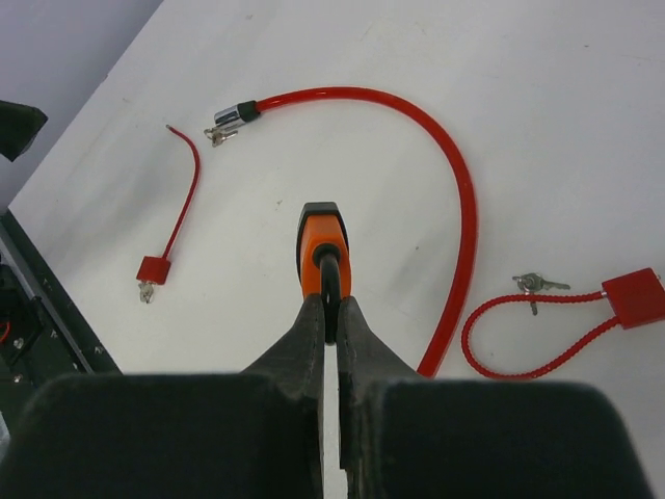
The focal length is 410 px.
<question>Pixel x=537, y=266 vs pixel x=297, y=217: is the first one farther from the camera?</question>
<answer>No.</answer>
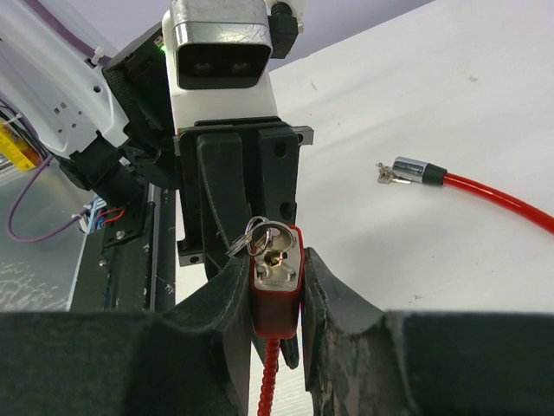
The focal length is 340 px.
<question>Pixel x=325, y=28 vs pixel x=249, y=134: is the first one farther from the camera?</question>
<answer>Yes.</answer>
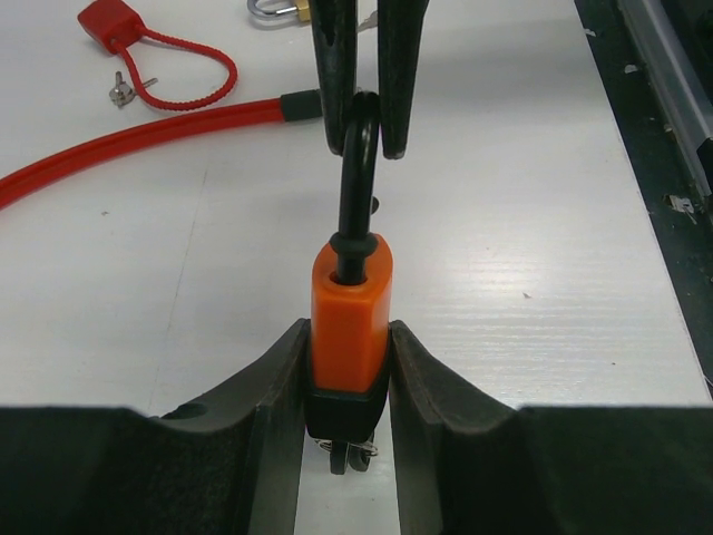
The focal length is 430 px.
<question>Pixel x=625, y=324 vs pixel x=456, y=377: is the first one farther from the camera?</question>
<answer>Yes.</answer>
